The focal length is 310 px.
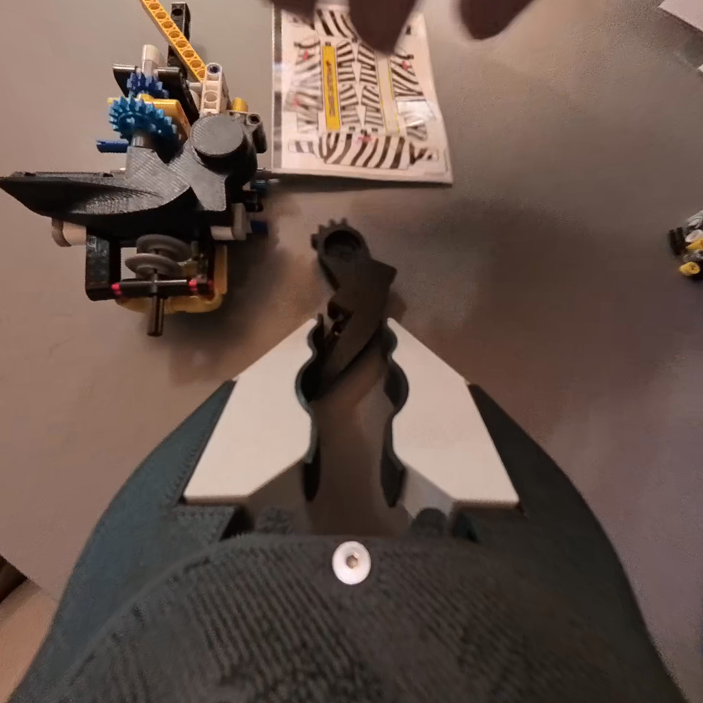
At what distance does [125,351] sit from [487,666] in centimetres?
16.7

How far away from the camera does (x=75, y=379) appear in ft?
0.463

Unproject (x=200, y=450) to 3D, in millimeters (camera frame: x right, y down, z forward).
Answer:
(-35, 23, 73)

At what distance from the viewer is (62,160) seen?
16.9 cm

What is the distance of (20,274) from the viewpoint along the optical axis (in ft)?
0.496

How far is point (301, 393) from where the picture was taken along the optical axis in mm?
98

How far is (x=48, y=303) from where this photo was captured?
14.9 centimetres

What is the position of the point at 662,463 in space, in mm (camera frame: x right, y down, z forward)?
(151, 54, 151)

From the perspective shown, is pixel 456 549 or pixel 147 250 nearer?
pixel 456 549

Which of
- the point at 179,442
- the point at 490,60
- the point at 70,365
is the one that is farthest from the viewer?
the point at 490,60

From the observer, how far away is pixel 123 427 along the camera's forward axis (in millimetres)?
138

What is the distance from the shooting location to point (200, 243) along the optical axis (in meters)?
0.130

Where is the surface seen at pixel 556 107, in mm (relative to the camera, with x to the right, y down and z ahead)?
(139, -166, 209)

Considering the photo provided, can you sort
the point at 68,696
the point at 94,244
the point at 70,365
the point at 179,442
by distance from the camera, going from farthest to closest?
the point at 70,365
the point at 94,244
the point at 179,442
the point at 68,696

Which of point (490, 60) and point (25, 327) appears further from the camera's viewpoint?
point (490, 60)

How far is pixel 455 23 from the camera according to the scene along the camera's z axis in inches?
8.76

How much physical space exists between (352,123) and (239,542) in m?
0.223

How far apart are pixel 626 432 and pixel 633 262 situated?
0.100 m

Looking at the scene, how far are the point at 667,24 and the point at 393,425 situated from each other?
0.399 meters

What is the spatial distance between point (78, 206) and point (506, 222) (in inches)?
7.94

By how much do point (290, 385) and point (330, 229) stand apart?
95 mm

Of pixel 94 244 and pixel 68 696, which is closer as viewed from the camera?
pixel 68 696

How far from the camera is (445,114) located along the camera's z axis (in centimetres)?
19.9
